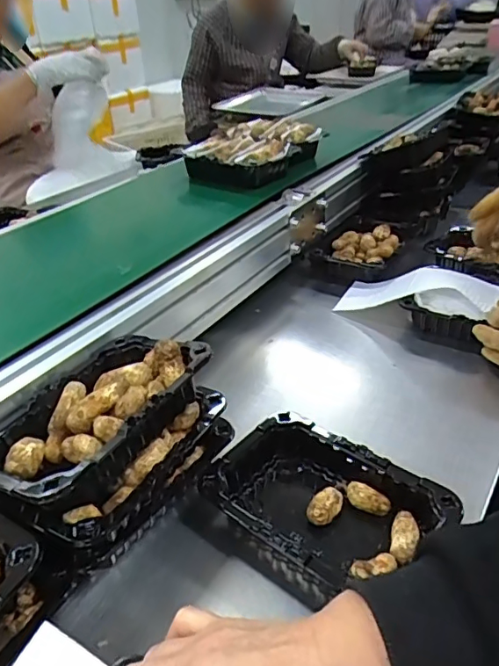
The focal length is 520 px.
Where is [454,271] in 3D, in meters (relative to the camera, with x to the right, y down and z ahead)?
(0.284, -0.086, 0.716)

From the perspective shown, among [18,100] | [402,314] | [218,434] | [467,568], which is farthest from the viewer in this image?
[18,100]

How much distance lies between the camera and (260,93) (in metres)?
1.570

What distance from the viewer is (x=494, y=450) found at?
1.635 feet

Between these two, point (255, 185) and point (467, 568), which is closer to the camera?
point (467, 568)

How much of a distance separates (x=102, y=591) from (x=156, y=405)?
0.150 metres

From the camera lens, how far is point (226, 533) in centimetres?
44.2

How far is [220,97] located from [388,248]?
155.7cm

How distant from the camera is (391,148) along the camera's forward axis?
36.08 inches

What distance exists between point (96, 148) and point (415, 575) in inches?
53.12

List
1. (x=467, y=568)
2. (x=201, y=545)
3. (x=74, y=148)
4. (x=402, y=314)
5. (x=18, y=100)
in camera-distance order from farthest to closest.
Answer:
(x=74, y=148), (x=18, y=100), (x=402, y=314), (x=201, y=545), (x=467, y=568)

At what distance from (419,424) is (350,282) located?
0.310m

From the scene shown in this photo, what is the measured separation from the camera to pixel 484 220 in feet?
2.106

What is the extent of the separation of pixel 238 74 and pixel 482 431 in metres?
1.791

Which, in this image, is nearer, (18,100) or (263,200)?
(263,200)

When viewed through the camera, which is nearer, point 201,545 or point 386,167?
point 201,545

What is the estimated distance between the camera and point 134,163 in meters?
1.335

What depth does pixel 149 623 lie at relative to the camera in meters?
0.377

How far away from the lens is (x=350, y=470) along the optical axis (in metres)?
0.466

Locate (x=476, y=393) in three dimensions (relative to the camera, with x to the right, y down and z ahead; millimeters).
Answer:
(254, 67, 578)

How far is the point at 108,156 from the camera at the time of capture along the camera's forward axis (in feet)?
4.451

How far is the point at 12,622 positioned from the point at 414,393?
0.438 meters

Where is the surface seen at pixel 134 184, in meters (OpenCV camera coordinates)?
(-0.174, -0.225, 0.785)
